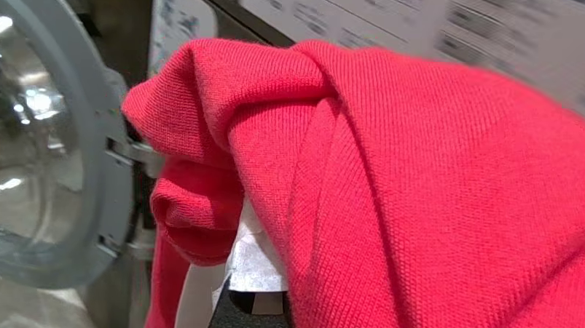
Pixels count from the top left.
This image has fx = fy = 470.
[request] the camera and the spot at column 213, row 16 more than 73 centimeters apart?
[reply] No.
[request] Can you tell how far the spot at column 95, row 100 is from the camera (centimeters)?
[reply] 55.1 centimeters or so.
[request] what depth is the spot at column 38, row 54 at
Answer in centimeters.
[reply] It's about 54.3 centimeters away.
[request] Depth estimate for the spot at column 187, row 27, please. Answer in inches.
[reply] It's roughly 19.6 inches from the lens.
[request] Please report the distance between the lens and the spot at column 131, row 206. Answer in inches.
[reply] About 23.8 inches from the camera.
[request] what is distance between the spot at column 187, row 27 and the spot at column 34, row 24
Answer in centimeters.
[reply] That's roughly 18.1 centimeters.
